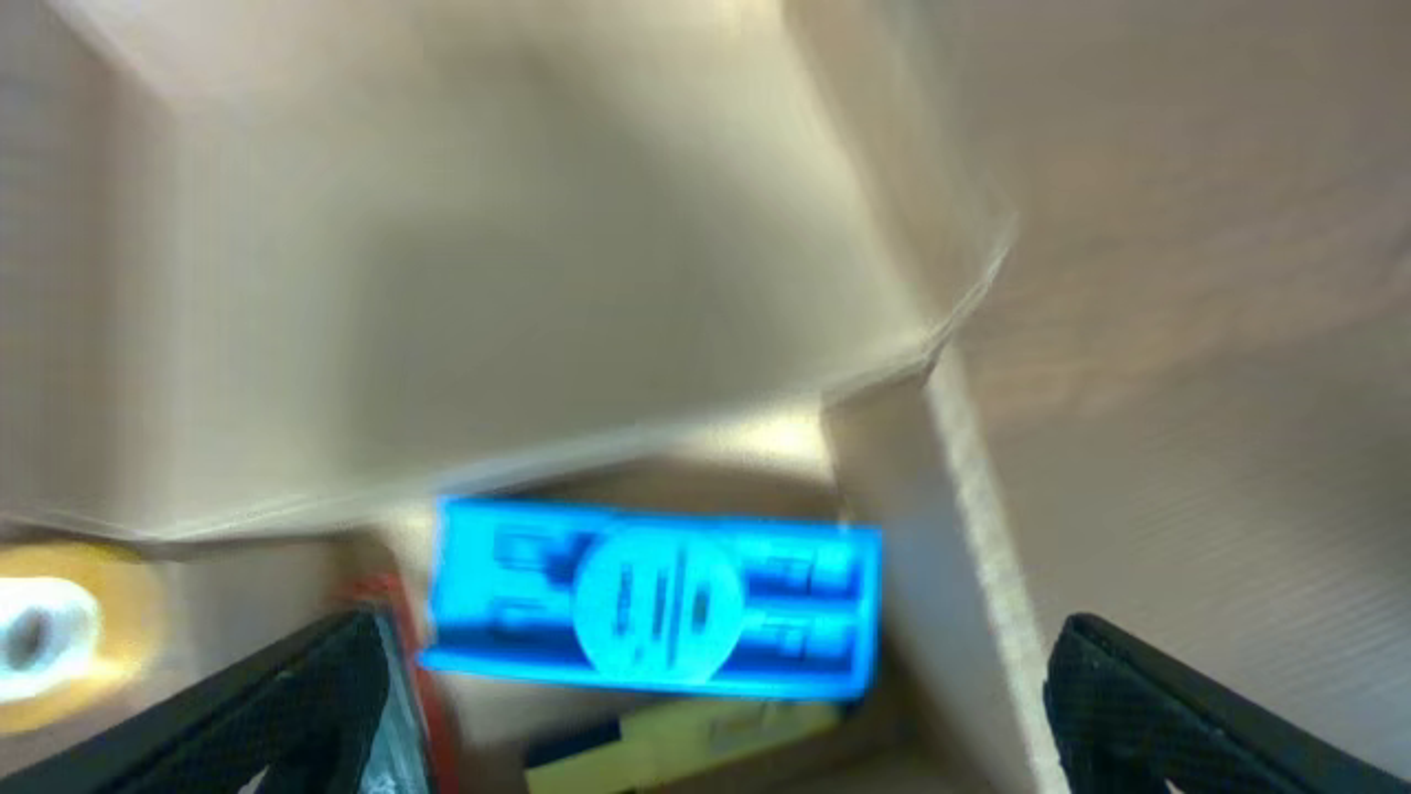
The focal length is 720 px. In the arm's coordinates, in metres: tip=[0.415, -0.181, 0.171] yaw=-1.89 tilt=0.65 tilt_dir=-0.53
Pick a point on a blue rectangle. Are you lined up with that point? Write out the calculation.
Blue rectangle: pixel (649, 601)
Spot straight below the gripper: (639, 578)
Offset right in the picture ≈ 0.003 m
Offset up in the picture ≈ -0.007 m
Picture right, in the arm's axes = (cos(yaw), sin(yaw)) = (cos(-1.89), sin(-1.89)) = (-0.314, -0.949)
Picture up, in the arm's axes = (-sin(yaw), cos(yaw)) = (0.949, -0.314)
Move = offset right × picture right + offset up × picture up = 0.003 × (-0.314, -0.949) + (-0.007) × (0.949, -0.314) = (-0.008, -0.001) m
Goal = tip + move = (0.415, -0.181) + (-0.008, -0.001) = (0.407, -0.182) m
Distance to move = √((-0.008)² + (-0.001)²) = 0.008 m
Lined up (within 0.02 m)? 0.008 < 0.02, so yes
